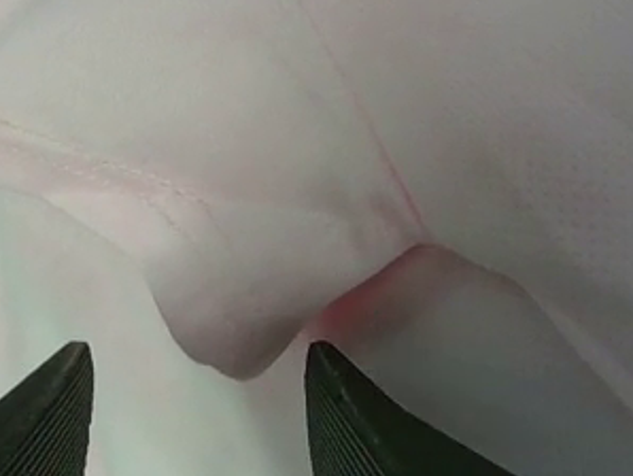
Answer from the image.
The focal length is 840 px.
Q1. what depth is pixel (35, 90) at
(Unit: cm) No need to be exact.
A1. ~18 cm.

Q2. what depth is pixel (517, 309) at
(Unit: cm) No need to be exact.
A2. ~13 cm.

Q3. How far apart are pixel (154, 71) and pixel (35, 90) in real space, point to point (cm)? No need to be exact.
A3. ~3 cm.

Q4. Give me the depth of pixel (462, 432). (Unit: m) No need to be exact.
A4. ~0.14 m.

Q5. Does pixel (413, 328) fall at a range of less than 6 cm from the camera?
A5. Nope.

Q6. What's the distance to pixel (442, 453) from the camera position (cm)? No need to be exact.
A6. ~10 cm.

